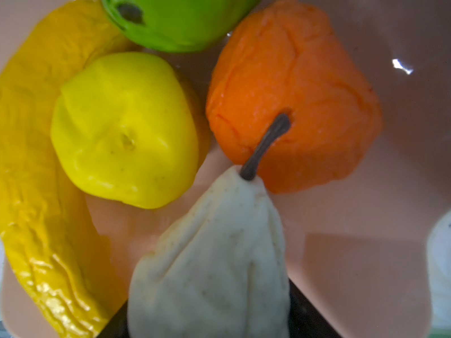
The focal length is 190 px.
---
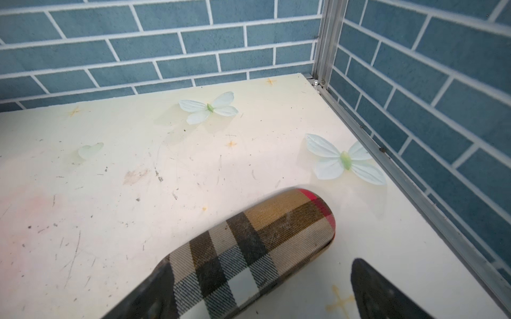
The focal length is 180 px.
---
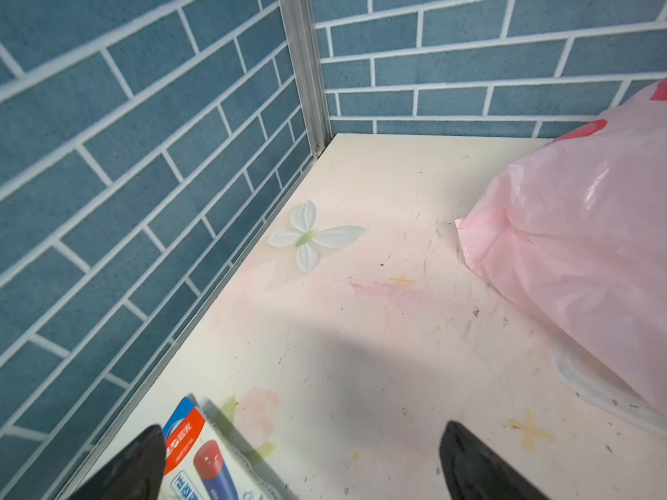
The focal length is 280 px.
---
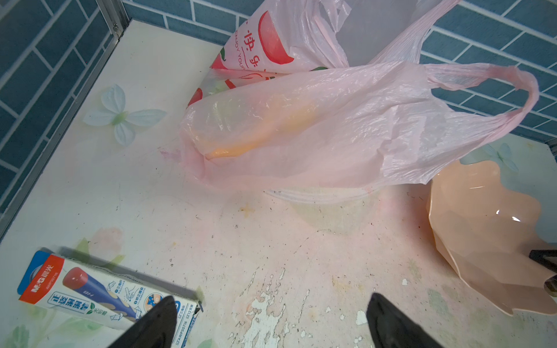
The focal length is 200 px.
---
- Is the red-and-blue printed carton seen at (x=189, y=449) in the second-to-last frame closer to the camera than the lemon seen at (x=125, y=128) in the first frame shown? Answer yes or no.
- no
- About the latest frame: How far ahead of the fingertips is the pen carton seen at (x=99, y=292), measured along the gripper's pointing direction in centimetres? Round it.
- ~9 cm
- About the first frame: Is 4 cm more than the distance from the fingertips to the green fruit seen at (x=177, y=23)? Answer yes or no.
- no
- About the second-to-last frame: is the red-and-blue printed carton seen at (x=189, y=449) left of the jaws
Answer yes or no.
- yes
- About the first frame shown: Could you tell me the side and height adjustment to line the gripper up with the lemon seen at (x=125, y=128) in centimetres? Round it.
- left by 3 cm / up by 7 cm
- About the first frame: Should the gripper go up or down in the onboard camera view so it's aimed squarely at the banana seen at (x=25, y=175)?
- up
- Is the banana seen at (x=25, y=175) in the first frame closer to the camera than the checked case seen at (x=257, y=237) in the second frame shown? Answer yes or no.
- yes
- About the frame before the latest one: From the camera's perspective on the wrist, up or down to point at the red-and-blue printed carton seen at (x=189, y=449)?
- down
